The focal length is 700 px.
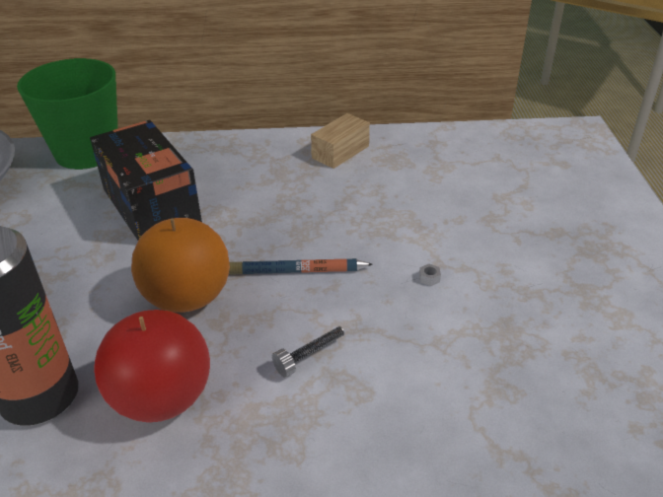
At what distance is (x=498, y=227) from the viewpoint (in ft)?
2.06

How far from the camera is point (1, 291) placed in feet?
1.29

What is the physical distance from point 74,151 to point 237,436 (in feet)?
1.20

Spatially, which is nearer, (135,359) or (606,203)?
(135,359)

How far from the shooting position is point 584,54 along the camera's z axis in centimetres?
260.1

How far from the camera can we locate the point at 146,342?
0.43 metres

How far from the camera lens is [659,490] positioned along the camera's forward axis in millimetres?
427

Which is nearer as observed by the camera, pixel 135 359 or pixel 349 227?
pixel 135 359

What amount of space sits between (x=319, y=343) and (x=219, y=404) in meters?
0.08

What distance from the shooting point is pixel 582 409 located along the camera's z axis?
474 mm

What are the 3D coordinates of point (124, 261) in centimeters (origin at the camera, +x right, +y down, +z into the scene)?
(-17.5, 1.1, 59.6)

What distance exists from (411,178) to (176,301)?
10.97 inches

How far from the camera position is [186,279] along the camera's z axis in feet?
1.66

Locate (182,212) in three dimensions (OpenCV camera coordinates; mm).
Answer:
(-131, -31, 616)

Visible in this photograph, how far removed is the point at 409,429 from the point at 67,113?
1.404 feet

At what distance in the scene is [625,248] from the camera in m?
0.60

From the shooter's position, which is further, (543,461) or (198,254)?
(198,254)
